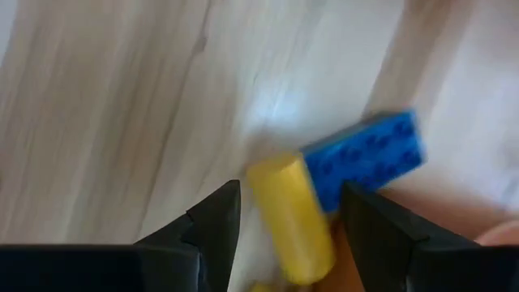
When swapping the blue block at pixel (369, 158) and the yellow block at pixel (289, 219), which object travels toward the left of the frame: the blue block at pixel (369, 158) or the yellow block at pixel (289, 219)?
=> The blue block.
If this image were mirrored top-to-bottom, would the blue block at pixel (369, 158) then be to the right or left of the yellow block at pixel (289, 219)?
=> Right.
